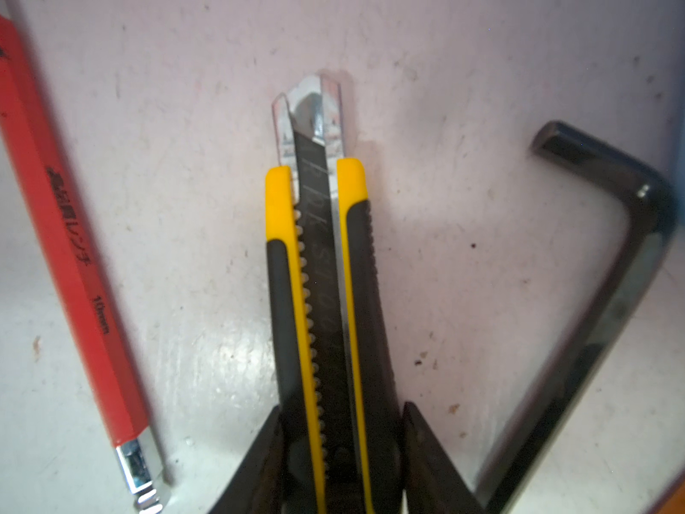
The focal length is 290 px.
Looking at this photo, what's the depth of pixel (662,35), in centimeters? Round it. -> 8 centimeters.
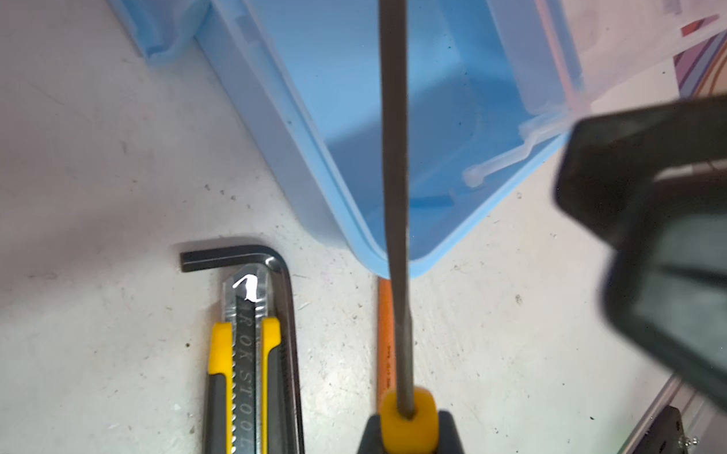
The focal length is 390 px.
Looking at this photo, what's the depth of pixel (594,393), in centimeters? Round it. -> 32 centimeters.
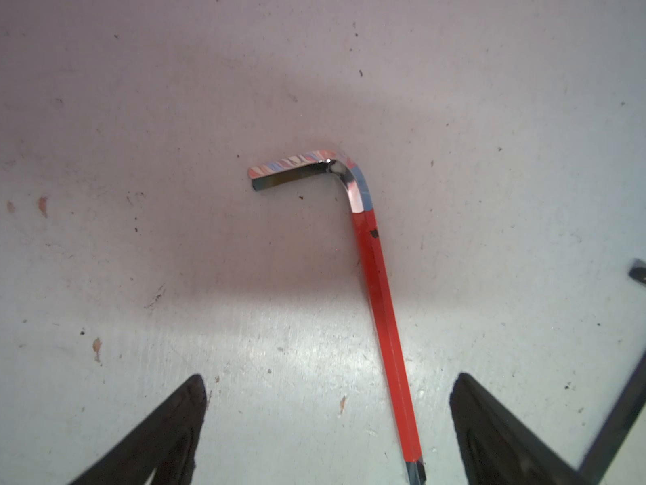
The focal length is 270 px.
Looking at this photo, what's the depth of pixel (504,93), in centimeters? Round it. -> 13 centimeters.
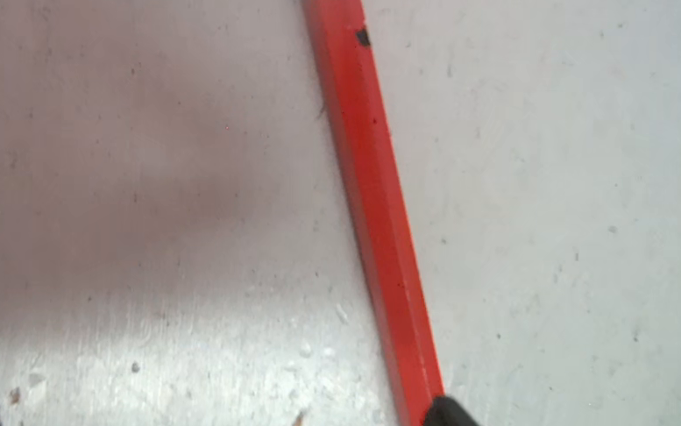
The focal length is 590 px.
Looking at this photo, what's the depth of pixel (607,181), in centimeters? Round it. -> 18 centimeters.
